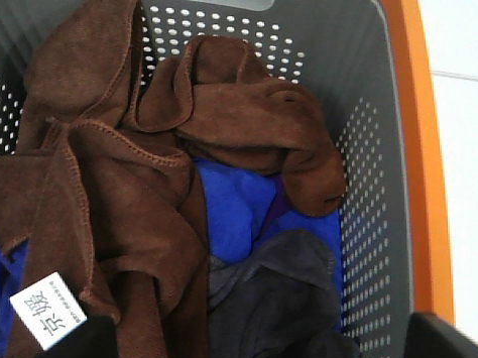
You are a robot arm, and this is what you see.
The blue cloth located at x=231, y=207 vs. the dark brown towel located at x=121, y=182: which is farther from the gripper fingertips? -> blue cloth
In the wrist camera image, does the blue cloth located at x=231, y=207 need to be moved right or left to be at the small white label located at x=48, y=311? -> left
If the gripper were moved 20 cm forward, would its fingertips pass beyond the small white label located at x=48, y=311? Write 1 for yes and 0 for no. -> 1
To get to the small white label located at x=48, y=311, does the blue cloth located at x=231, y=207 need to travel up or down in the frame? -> down
